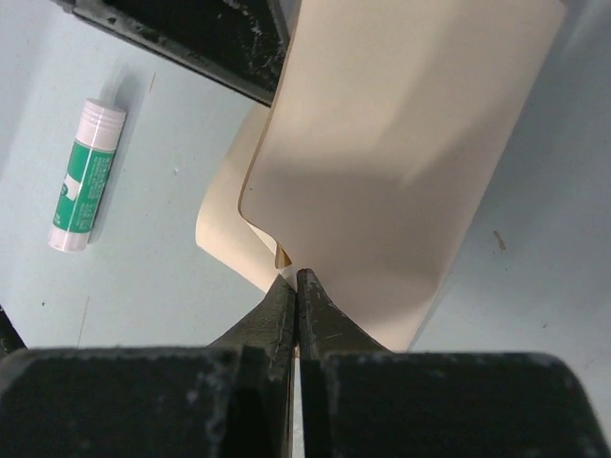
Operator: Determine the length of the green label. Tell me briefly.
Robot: Around 1.8 inches long.
